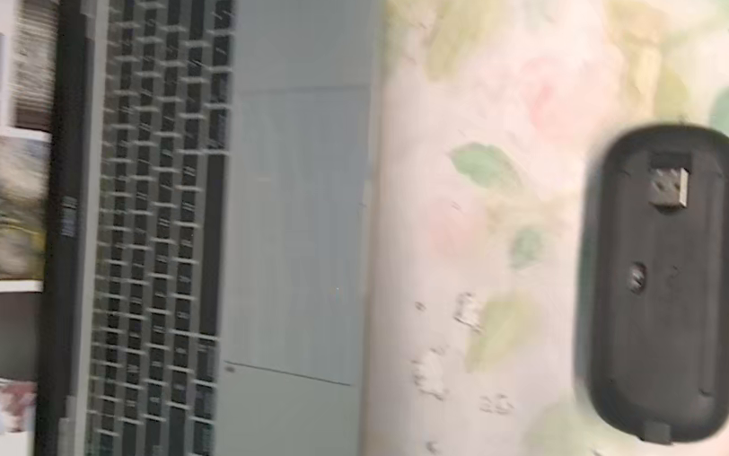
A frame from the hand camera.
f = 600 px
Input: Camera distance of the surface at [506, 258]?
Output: Approx. 0.265 metres
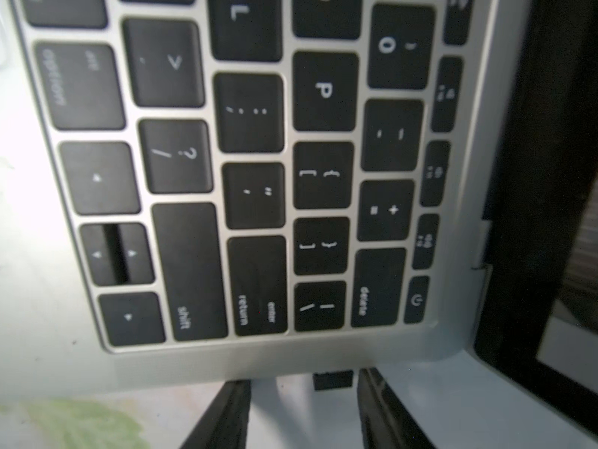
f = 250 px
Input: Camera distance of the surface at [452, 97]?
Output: Approx. 0.066 metres
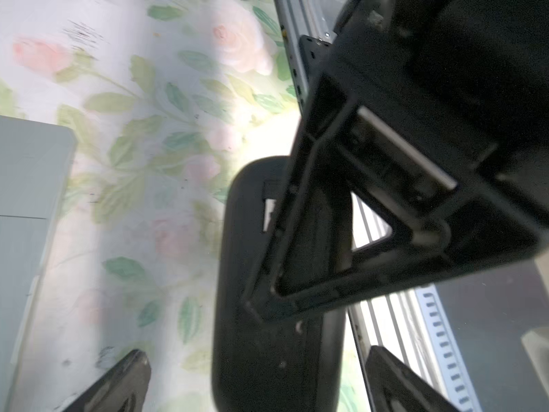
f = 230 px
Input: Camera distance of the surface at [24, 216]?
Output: Approx. 0.159 metres
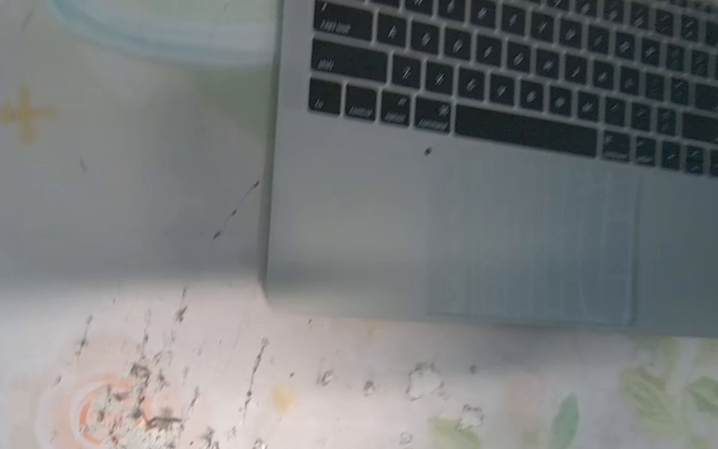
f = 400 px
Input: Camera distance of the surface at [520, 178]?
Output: Approx. 0.245 metres
